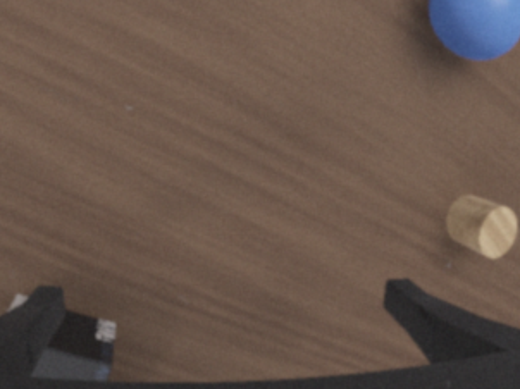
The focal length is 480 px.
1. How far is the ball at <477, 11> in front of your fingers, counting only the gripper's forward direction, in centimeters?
1.9 centimeters
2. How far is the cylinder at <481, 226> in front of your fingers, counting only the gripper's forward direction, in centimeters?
3.7 centimeters
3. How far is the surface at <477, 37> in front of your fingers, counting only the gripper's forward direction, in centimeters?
2.4 centimeters
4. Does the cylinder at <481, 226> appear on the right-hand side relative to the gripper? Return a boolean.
true
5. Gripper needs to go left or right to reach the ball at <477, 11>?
right
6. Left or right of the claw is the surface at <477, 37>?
right
